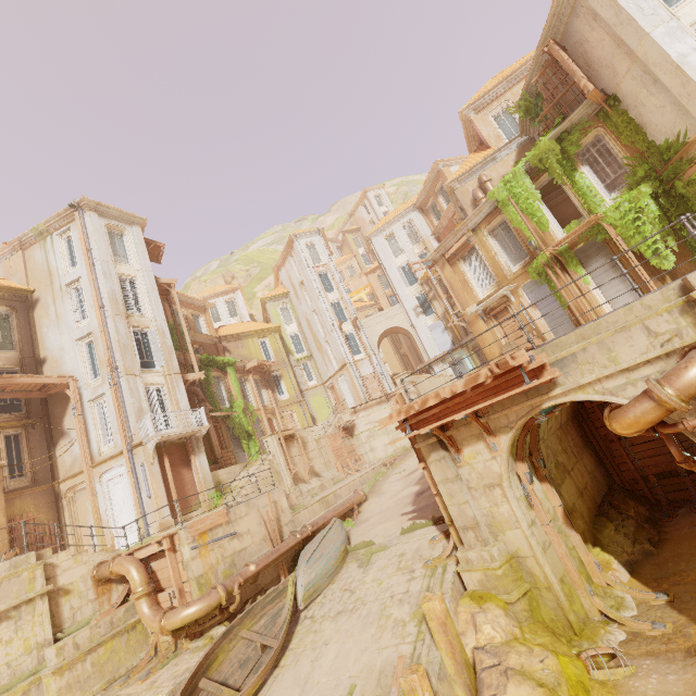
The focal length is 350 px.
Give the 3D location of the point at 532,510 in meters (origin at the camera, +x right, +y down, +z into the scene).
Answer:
(4.92, 4.34, 9.30)

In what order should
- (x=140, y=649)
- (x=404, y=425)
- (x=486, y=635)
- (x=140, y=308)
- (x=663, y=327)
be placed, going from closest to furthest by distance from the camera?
(x=663, y=327)
(x=486, y=635)
(x=404, y=425)
(x=140, y=649)
(x=140, y=308)

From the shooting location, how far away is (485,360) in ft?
105

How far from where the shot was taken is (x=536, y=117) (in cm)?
1877

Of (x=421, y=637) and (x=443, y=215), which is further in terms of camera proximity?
(x=443, y=215)

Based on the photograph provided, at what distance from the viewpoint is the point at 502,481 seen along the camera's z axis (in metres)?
8.80

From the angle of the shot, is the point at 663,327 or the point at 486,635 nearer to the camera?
the point at 663,327

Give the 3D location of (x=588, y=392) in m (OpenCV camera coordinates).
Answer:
(5.11, 0.93, 7.39)

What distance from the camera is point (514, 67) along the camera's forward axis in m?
21.8

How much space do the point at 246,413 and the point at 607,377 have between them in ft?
85.4

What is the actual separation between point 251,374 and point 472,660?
89.8ft

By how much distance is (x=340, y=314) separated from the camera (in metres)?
37.4

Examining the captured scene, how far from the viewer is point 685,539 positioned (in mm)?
10203

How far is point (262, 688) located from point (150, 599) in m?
4.80

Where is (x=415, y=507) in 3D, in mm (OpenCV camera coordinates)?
(3029, 7100, 15508)

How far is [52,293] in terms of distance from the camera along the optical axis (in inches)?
851

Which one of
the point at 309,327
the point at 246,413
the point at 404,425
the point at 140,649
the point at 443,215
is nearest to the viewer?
the point at 404,425

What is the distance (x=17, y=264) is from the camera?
2267cm

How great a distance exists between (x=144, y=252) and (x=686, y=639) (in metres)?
29.8

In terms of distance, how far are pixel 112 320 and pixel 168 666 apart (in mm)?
16781

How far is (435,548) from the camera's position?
11188mm

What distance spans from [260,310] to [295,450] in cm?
3548

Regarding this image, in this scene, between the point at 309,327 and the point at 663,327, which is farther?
the point at 309,327
